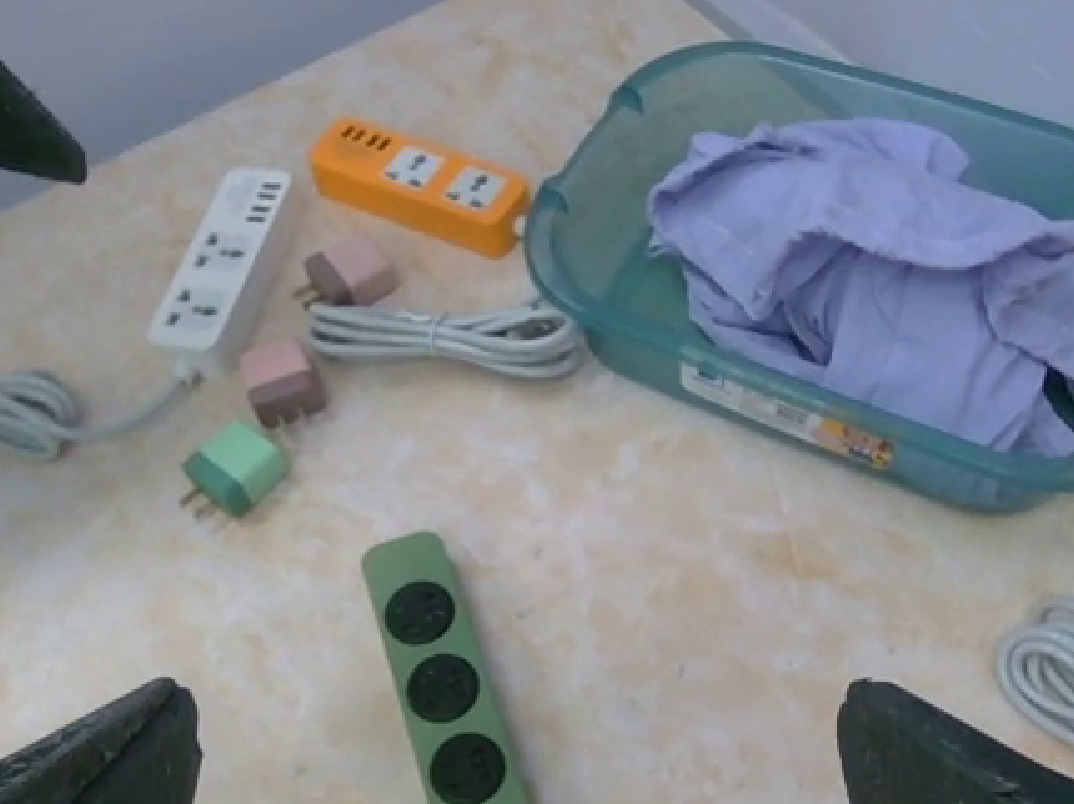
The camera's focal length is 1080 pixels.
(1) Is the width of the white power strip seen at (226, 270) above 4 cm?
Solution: yes
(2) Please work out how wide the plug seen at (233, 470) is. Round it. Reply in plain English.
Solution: The plug seen at (233, 470): about 5 cm.
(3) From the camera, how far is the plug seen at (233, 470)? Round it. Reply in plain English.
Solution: Close to 62 cm.
